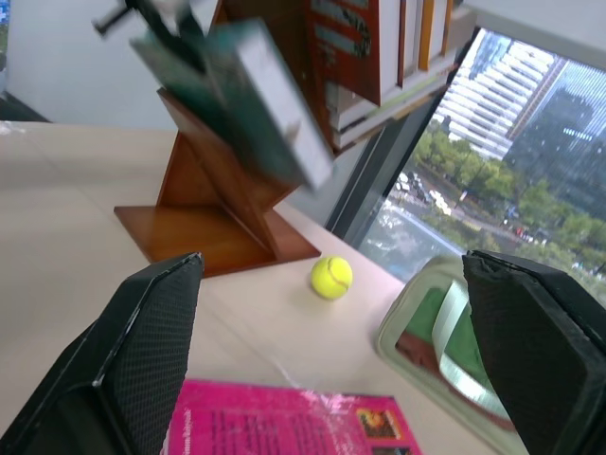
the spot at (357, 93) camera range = 374 mm
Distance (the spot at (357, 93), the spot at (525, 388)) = 347 mm
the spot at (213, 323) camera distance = 396 mm
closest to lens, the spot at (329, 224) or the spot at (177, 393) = The spot at (177, 393)
